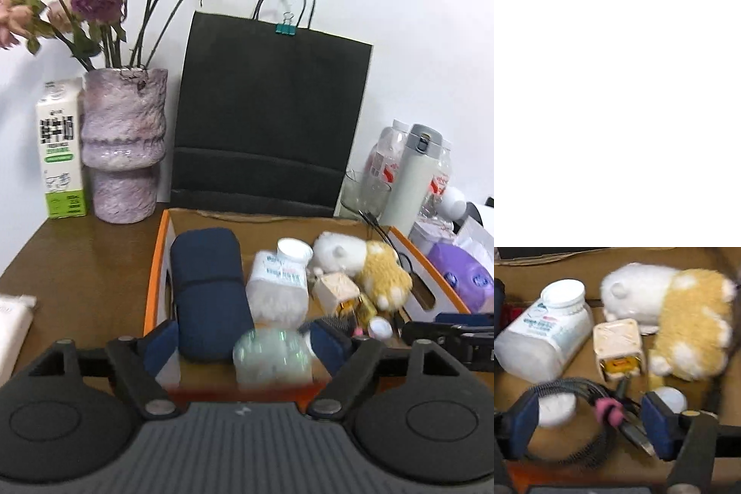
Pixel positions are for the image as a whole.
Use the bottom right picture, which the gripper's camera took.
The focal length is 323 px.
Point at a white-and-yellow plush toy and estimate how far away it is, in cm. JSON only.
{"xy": [681, 314], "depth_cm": 23.8}
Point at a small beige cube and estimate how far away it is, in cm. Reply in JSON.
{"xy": [618, 346], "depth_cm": 26.4}
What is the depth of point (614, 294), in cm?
28.2
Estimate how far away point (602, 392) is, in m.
0.239
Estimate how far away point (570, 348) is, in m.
0.284
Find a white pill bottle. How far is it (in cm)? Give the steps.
Position in the image: (547, 333)
Edges: (510, 374), (584, 298)
Size in the image = sqrt((584 - 510)^2 + (374 - 298)^2) = 106 px
Physical size: about 9.8 cm
Depth = focal length * physical size / size in the image = 323 * 9.8 / 106 = 29.9 cm
